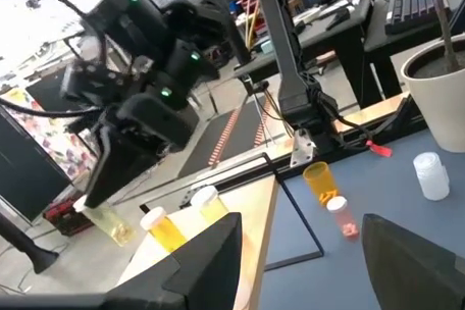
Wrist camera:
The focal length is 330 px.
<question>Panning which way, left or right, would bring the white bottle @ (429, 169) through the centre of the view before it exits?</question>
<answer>Right.</answer>
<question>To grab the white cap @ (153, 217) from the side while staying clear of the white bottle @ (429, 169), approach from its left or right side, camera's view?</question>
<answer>Left.</answer>
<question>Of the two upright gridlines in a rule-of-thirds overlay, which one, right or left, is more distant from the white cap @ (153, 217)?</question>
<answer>Right.</answer>
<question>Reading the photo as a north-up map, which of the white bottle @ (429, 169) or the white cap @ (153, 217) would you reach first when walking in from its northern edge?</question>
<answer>The white bottle.</answer>
